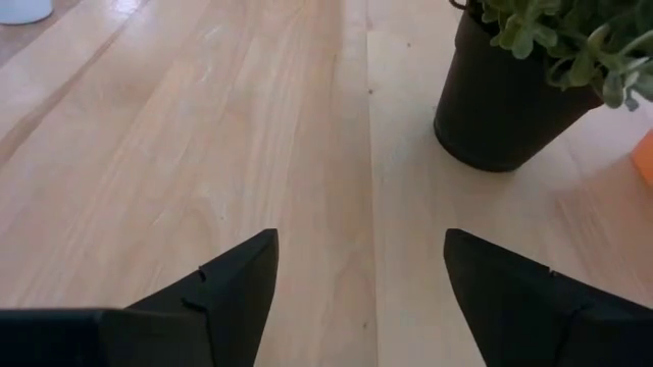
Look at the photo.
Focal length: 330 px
Give me the fingertip distance to the plant at (608,34). Report lengths in centimeters.
Distance is 9.3 cm.
